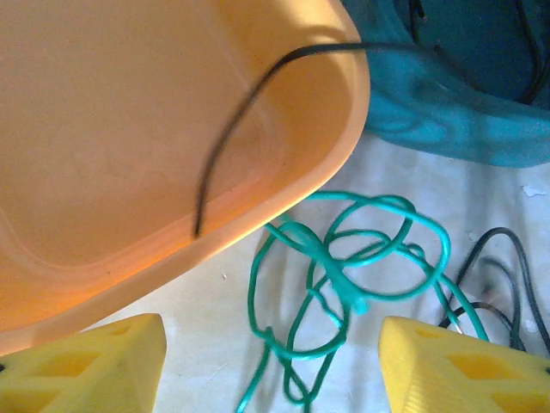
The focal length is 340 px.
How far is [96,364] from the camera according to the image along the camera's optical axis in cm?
6.5

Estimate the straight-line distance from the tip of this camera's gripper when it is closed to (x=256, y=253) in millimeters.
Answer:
65

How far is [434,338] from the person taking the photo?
0.076m

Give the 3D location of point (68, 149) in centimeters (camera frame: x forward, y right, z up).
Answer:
(14.6, -8.7, 2.6)

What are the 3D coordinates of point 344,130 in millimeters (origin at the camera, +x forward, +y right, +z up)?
(107, 24, 25)

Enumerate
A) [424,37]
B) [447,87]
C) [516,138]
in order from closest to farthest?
[447,87]
[516,138]
[424,37]

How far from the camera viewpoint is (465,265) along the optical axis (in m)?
0.179

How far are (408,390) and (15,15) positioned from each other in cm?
21.2

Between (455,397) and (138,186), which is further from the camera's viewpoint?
(138,186)

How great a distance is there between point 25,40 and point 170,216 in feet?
0.343

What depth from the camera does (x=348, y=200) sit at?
0.172 meters

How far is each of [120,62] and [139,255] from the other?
92mm

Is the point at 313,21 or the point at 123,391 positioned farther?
the point at 313,21

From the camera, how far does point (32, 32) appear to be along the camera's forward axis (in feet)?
0.504

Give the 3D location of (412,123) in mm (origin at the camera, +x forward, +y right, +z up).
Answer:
(149, 64, 38)

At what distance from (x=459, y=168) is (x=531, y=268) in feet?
0.225

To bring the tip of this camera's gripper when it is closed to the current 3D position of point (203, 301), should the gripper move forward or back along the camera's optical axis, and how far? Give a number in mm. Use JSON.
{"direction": "forward", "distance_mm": 54}

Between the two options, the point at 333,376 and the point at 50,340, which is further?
the point at 333,376

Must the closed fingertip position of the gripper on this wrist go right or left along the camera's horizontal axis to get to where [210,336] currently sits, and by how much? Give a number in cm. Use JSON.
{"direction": "left", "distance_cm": 2.6}

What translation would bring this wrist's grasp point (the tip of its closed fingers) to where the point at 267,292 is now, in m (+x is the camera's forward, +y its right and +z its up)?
(0.060, -0.002, -0.004)

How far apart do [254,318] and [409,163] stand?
11.7cm

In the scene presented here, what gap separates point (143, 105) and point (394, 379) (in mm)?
148

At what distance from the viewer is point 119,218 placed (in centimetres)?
14.5

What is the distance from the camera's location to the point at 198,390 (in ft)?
0.457

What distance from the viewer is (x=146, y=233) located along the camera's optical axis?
14.6 cm

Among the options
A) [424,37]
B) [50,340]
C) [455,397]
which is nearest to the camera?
[455,397]

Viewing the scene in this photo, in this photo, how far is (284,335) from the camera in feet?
0.496
